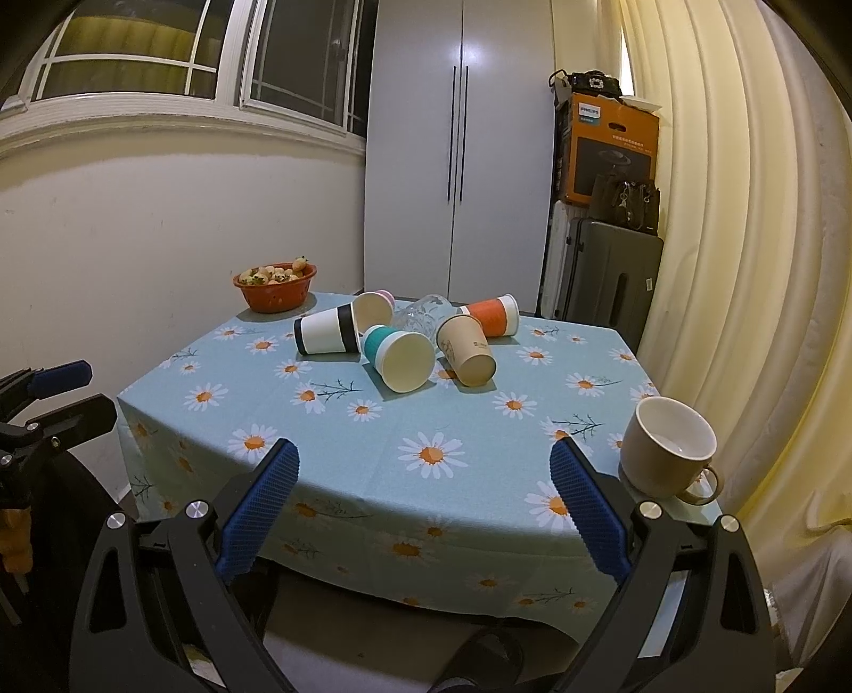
Toward the orange-sleeved cup at pixel (x=498, y=316), the brown cup at pixel (x=459, y=338) needs a camera-frame move of 8 cm to the right, 4 cm up and 10 cm forward.
From the teal-sleeved cup at pixel (x=403, y=357), the spot where the brown cup at pixel (x=459, y=338) is lies, in the camera's frame, 7 cm to the right, 2 cm up and 4 cm forward.
